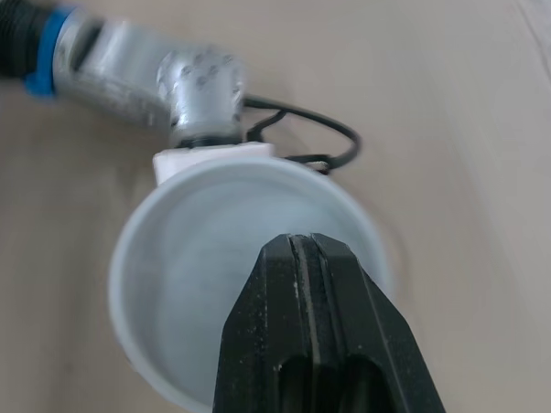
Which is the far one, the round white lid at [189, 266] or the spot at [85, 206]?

The spot at [85, 206].

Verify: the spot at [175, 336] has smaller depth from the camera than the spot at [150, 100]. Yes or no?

Yes.

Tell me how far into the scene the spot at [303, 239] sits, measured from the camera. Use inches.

About 3.2 inches.

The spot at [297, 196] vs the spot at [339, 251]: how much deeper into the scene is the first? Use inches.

About 1.3 inches.

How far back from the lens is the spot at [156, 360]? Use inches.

About 3.3 inches.

